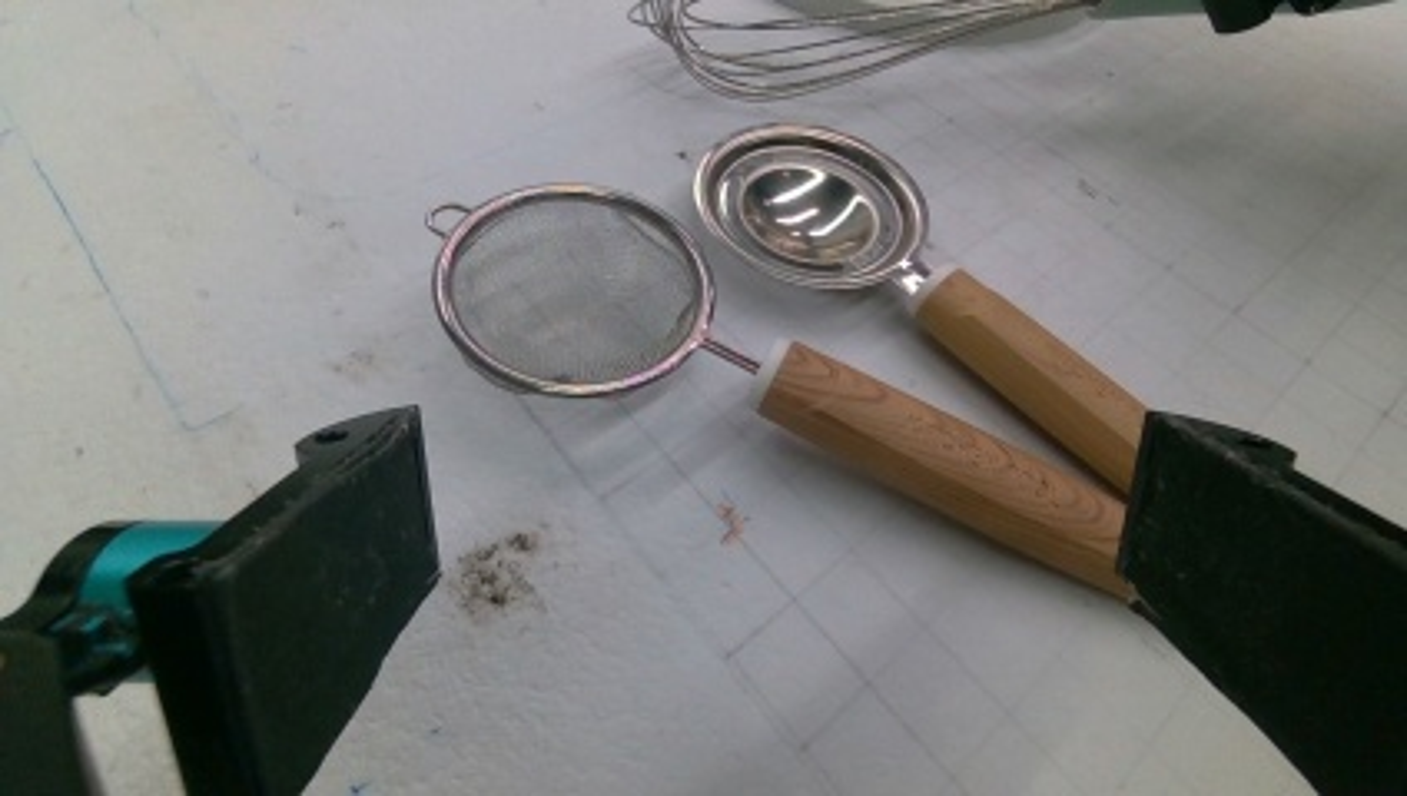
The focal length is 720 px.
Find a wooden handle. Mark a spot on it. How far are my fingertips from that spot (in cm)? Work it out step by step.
Where the fingertips would meet: at (765, 444), depth ≈ 11.4 cm
Wooden handle: at (940, 459), depth ≈ 16.5 cm
Forward = object depth − fingertip depth = 16.5 − 11.4 = 5.1 cm
Right of the fingertips ≈ 4.5 cm
Down from the fingertips ≈ 0.7 cm
Straight-line distance = √(forward² + right² + down²) = √(5.1² + 4.5² + 0.7²) = 6.8 cm
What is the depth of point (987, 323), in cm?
19.2
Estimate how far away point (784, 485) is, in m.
0.182
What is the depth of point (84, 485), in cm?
16.7
